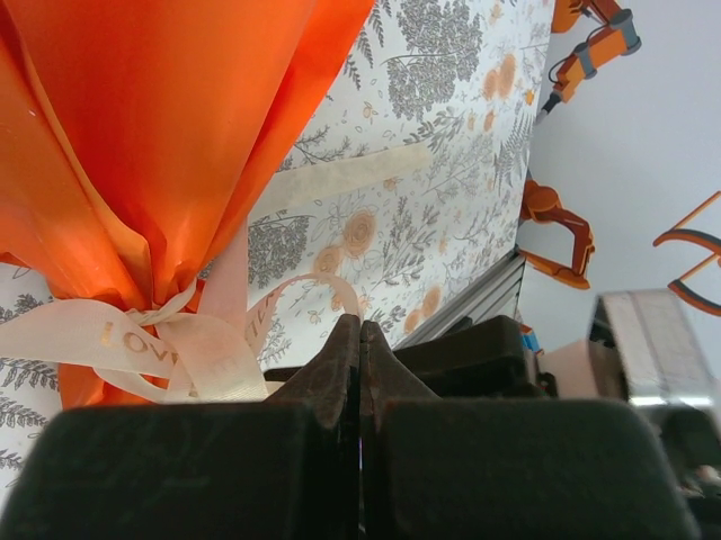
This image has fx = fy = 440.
Please report the distance between the lens and the point at (328, 62).
around 0.217 m

Please report the distance between the lens and the point at (153, 330).
around 0.174 m

Please report the distance between the lens and the point at (718, 336).
around 0.581 m

Please report the distance between the lens and the point at (143, 75).
around 0.149 m

Please report the distance between the lens and the point at (504, 208).
around 0.602 m

